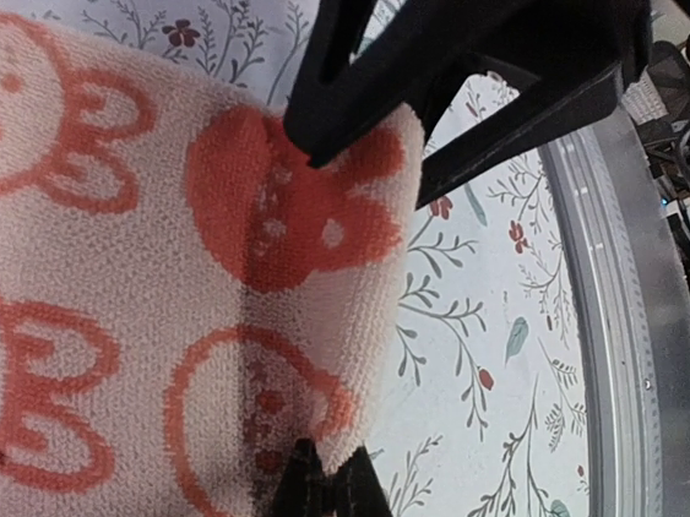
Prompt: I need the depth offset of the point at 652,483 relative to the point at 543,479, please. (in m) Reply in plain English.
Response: The distance from the camera to the point at 652,483 exceeds that to the point at 543,479 by 0.087 m.

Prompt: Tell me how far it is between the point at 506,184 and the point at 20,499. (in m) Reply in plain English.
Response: The distance separating the point at 506,184 and the point at 20,499 is roughly 0.244 m.

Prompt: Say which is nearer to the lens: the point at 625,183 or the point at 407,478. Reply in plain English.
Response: Of the point at 625,183 and the point at 407,478, nearest the camera position is the point at 407,478.

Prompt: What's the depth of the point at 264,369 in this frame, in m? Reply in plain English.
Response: From the look of it, the point at 264,369 is 0.094 m from the camera.

